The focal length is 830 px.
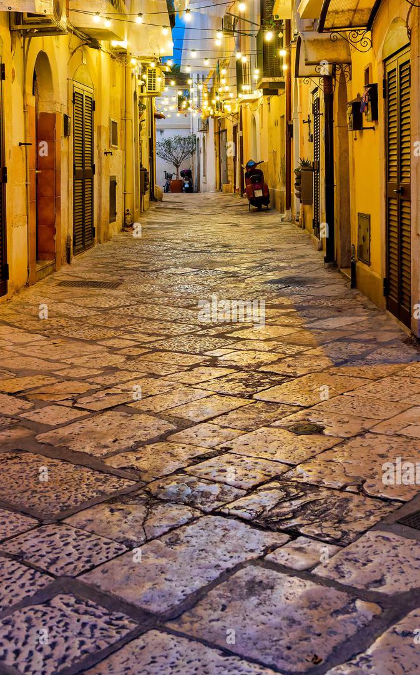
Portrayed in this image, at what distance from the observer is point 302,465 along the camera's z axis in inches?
155

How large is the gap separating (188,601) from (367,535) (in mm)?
814

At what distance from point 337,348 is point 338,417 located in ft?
6.35

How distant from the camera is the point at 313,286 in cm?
1012

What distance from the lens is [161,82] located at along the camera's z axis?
1089 inches

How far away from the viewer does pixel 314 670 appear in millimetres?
2272

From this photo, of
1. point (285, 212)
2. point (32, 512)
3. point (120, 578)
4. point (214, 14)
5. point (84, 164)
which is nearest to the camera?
point (120, 578)

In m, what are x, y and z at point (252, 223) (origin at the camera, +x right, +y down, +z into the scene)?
(1.01, -2.72, 19.79)

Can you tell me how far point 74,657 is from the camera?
238cm

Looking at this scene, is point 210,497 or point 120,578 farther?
point 210,497

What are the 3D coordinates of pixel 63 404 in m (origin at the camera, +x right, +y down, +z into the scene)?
(-0.90, 0.41, 5.14)

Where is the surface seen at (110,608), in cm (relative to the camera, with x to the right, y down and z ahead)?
(-31, 86, 264)

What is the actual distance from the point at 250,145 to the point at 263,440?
93.4 feet

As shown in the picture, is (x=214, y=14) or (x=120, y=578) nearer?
(x=120, y=578)

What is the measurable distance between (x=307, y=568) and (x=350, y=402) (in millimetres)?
2226

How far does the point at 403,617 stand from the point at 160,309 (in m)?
6.39

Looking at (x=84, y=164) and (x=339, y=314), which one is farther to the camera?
(x=84, y=164)

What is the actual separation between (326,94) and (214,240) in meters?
4.58

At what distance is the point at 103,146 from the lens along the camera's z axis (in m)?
15.6

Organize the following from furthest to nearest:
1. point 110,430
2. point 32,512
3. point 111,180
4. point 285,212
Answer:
point 285,212, point 111,180, point 110,430, point 32,512

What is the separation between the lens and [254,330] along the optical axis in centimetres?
748

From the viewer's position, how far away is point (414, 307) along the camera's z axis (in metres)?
6.64

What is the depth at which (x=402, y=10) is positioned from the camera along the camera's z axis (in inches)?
276
